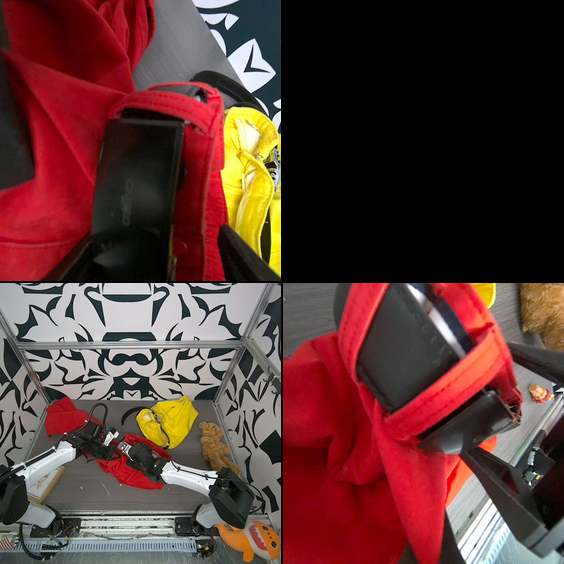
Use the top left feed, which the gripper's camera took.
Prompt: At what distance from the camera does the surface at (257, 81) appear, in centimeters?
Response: Approximately 40.6cm.

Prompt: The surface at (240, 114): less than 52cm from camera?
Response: yes

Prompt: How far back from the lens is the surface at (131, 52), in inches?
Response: Roughly 9.8in from the viewpoint.

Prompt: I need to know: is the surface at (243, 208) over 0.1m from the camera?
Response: yes

